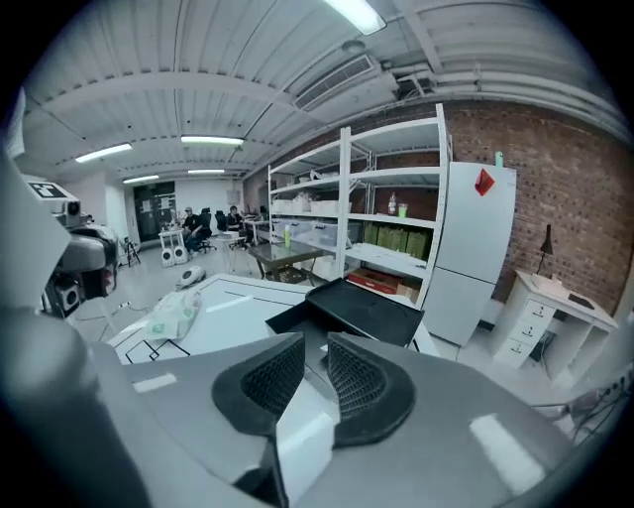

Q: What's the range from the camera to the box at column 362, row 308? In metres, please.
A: About 0.32 m
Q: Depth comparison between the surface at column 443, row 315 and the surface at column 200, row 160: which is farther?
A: The surface at column 200, row 160
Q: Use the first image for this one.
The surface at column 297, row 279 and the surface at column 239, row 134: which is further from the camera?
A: The surface at column 239, row 134
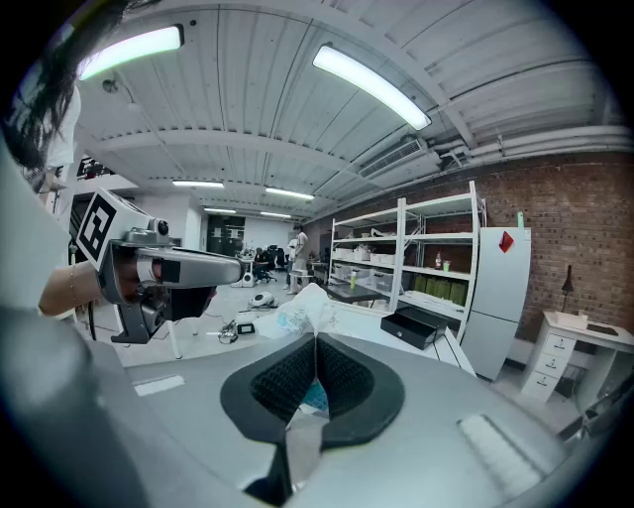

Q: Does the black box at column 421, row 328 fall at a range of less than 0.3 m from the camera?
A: No
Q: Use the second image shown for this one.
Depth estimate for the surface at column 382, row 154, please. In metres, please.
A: About 2.09 m
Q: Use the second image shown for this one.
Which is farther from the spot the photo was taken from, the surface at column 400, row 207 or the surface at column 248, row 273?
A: The surface at column 248, row 273
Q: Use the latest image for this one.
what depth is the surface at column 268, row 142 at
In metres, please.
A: About 2.00 m
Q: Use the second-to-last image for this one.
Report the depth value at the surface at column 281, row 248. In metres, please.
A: About 1.58 m
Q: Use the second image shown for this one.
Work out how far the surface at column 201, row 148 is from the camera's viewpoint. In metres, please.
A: About 2.00 m
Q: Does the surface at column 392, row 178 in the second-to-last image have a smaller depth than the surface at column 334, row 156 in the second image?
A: Yes
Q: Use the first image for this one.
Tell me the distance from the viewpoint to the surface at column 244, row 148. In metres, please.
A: About 3.46 m
